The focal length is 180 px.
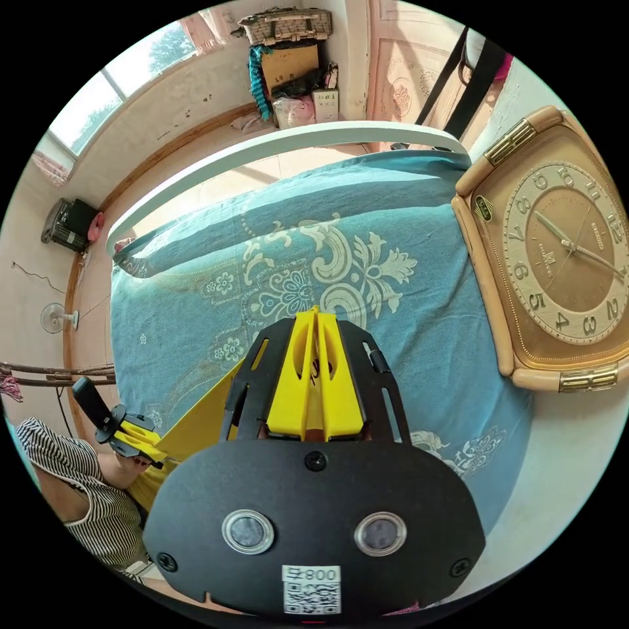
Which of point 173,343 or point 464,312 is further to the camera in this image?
point 173,343

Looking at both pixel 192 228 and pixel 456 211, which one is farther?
pixel 192 228

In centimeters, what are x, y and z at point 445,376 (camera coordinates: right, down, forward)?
(24.1, 10.6, 28.4)

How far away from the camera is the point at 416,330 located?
30.0cm

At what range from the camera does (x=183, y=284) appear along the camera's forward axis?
36.6 centimetres

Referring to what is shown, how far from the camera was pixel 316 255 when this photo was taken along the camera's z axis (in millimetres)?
338

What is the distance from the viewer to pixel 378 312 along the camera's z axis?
1.028 feet

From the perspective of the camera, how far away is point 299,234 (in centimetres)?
34.6

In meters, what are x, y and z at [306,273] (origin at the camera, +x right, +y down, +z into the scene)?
(-0.021, -0.086, 0.336)

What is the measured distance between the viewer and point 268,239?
352mm

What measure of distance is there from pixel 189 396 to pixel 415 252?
56.9cm

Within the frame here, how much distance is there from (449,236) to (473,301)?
0.469ft

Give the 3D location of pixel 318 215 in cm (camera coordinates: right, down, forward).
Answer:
(0.1, -21.6, 34.6)

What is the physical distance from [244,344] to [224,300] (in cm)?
10.3

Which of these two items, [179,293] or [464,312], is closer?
[464,312]

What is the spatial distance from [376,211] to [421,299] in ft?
0.662

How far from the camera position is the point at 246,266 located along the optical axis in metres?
0.351

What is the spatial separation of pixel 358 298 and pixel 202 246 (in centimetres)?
37.7

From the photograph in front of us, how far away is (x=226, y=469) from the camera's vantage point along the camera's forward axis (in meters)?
0.039

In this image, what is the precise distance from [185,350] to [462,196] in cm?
71.0

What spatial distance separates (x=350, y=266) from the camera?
328 mm
